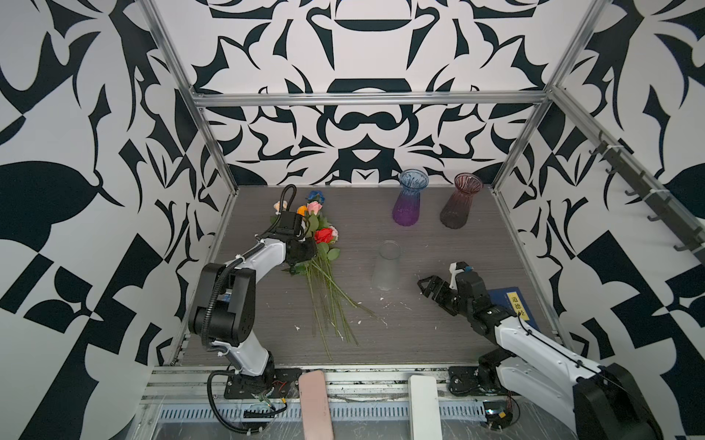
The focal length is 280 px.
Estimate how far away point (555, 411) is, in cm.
50.7
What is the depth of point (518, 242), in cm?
110.8
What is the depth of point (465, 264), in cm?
82.7
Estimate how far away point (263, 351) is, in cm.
64.3
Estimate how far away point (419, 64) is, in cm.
89.4
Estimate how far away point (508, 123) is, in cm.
105.8
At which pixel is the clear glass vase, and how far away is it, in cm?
(385, 275), 94.0 cm
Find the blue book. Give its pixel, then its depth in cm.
(512, 297), 89.6 cm
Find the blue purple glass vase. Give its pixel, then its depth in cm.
(407, 204), 110.6 cm
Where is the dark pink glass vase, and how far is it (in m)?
(455, 213), 1.057 m
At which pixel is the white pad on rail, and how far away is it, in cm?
(425, 412), 66.8 cm
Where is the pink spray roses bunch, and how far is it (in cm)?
(336, 311), 88.3 cm
